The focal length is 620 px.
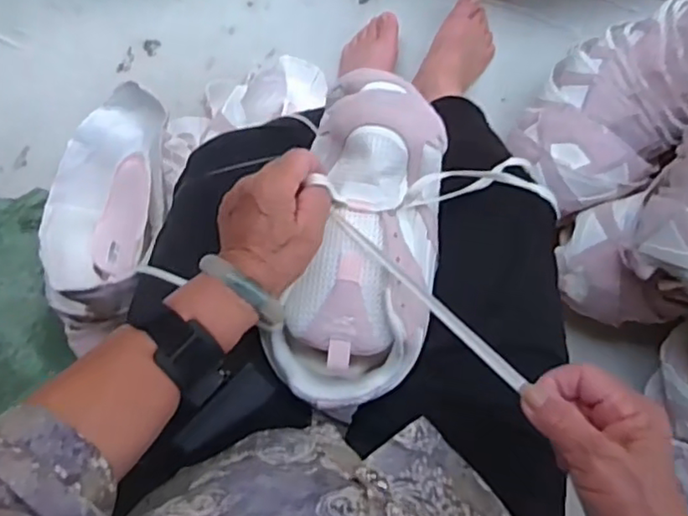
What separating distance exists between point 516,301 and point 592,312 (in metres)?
0.293

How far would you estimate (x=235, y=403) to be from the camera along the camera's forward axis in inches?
15.77

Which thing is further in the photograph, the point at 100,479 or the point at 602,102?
the point at 602,102

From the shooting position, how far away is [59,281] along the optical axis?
22.64 inches

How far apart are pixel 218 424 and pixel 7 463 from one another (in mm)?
130

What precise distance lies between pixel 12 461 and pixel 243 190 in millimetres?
206

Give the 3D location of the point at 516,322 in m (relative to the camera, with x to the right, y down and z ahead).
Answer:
(0.135, 0.050, 0.493)

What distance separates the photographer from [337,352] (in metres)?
0.447

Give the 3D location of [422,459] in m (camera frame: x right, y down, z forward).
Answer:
(0.052, 0.133, 0.411)

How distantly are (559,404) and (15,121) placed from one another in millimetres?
872

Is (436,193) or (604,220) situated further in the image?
(604,220)

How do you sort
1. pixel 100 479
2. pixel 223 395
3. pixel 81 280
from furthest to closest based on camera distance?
pixel 81 280
pixel 223 395
pixel 100 479

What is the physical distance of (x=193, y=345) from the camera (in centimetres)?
36.9

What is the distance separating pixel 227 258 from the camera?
40.0 centimetres

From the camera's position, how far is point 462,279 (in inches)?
19.59

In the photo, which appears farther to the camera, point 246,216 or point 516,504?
point 516,504

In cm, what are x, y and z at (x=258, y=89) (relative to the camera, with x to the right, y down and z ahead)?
(-10.8, -21.2, 77.5)

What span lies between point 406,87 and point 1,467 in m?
0.396

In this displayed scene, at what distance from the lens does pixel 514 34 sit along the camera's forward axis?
88.4cm

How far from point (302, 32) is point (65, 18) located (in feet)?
1.172

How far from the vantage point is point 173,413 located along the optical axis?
1.266ft

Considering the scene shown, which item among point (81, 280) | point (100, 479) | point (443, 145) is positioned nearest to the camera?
point (100, 479)

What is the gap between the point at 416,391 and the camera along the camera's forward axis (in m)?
0.568
